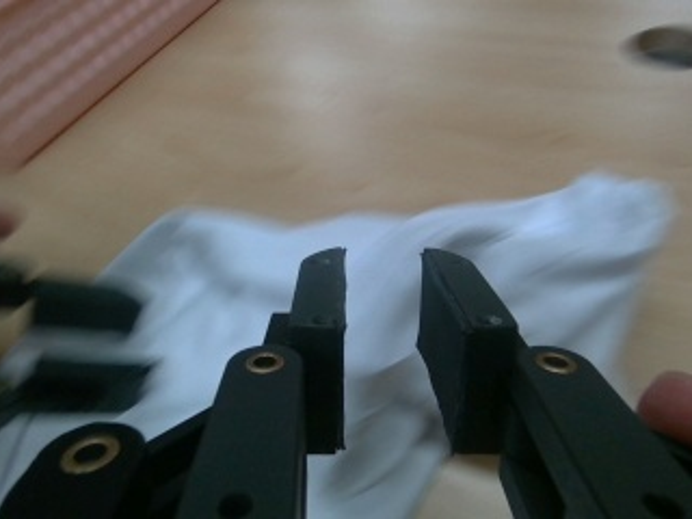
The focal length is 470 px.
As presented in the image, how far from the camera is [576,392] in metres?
0.064

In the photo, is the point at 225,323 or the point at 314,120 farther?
the point at 314,120

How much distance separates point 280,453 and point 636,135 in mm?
256

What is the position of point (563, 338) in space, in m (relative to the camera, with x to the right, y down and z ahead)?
(0.078, 0.028, 0.168)

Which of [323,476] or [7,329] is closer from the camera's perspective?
[323,476]

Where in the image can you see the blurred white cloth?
(491, 260)

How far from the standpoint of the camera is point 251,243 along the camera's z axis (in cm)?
22.5

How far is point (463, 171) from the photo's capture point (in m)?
0.242

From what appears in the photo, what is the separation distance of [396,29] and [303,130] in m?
0.127

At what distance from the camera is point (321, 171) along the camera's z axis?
0.856 feet

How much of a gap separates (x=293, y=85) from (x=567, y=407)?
302 mm

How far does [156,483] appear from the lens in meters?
0.060

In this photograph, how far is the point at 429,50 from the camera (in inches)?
12.59

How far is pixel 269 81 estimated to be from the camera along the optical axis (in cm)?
33.2

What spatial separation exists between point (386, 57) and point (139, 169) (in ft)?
0.592

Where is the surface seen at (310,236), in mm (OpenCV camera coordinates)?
(-17, -11, 229)

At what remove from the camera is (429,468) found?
0.518ft

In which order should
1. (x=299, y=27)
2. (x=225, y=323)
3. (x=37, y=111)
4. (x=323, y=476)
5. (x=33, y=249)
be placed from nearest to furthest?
(x=323, y=476)
(x=225, y=323)
(x=33, y=249)
(x=37, y=111)
(x=299, y=27)
